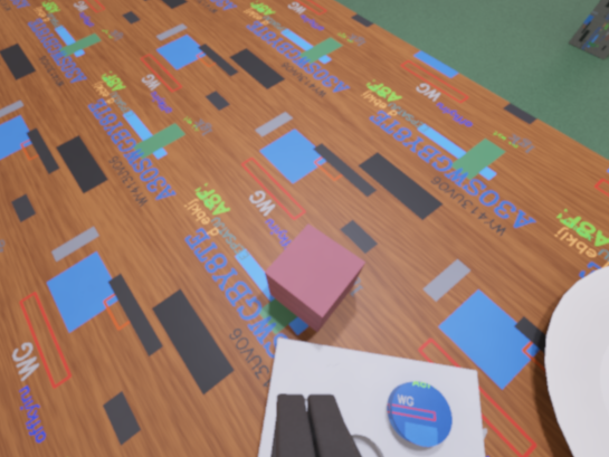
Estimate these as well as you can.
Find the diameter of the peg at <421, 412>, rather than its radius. About 0.04 metres.
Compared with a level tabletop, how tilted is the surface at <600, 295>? About 21°.
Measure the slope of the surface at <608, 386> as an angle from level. About 0°.
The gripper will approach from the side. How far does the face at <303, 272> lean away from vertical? About 90°.
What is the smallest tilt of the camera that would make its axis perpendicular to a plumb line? About 60°.
